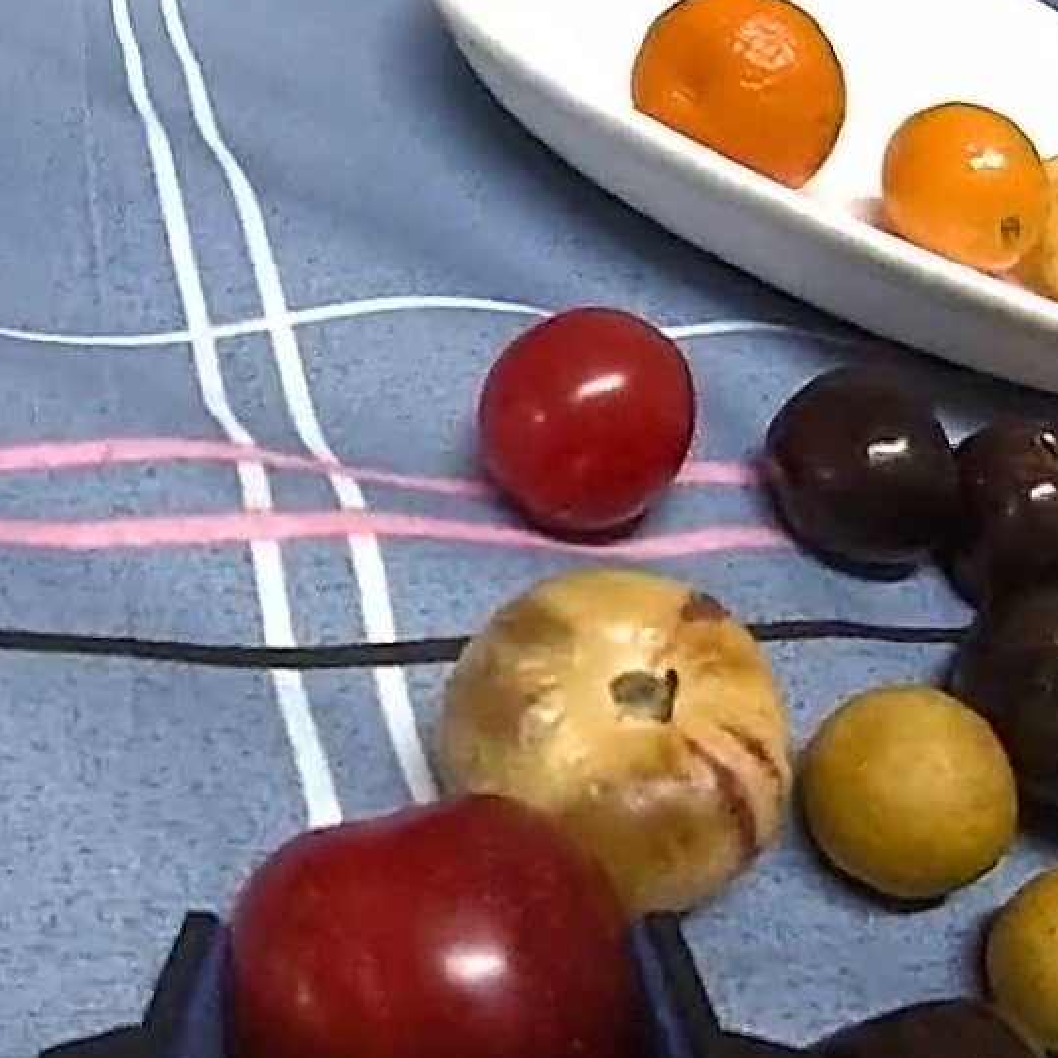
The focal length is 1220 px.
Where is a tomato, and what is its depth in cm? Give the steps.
Position in the image: (583, 399)
Opposite edges: (510, 502), (661, 332)
Apparent size = √((661 - 510)² + (502 - 332)²) = 227 px
True size ≈ 3.3 cm
Depth = focal length × true size / apparent size = 1220 × 3.3 / 227 = 17.7 cm
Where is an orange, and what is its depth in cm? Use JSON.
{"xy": [737, 70], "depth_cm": 21.2}
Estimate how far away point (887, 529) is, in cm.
17.2
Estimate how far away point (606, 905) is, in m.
0.110
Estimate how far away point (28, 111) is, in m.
0.231
